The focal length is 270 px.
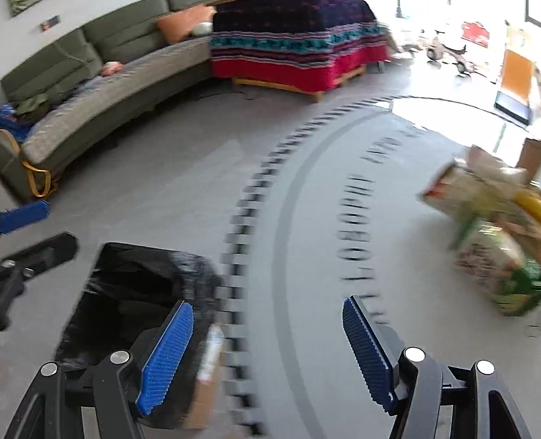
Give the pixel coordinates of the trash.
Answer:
[500, 243]

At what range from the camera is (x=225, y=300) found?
21.6 centimetres

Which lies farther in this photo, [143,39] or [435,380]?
[143,39]

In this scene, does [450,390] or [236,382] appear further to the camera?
[236,382]

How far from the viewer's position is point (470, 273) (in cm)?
18.6

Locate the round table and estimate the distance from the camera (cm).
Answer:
(311, 247), 24.2 cm

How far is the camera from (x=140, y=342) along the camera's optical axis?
0.077 metres

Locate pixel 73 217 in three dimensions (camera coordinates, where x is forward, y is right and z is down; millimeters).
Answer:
(1033, -969, -29)

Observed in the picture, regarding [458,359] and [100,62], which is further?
[100,62]

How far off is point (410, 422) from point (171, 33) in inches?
88.00

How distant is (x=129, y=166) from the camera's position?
121.6cm

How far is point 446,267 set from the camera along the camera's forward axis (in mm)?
204

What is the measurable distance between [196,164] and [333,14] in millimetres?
1050

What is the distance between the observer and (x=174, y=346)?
88 mm

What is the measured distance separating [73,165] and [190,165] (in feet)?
3.426

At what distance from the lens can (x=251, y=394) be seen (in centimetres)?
16.0

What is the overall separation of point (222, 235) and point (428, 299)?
2.277 feet

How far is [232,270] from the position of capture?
236mm

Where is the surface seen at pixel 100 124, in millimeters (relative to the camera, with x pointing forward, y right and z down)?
(1220, -978, -566)
